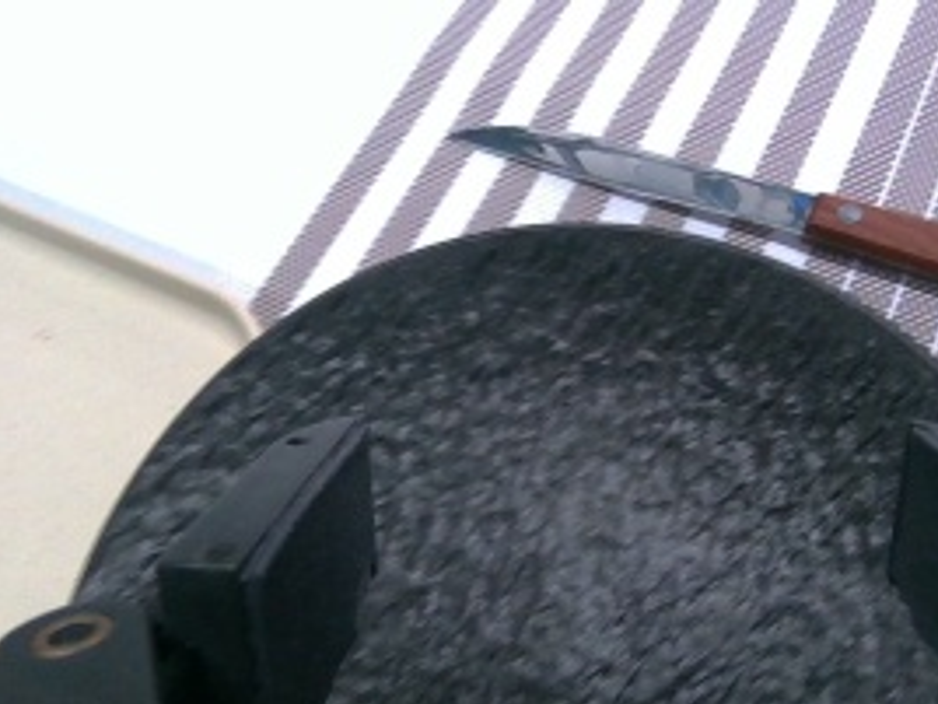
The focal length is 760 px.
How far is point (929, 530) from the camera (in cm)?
9.0
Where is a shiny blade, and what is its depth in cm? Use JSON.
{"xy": [649, 176], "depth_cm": 21.4}
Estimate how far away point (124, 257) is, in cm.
21.4
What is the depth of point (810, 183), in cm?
20.9
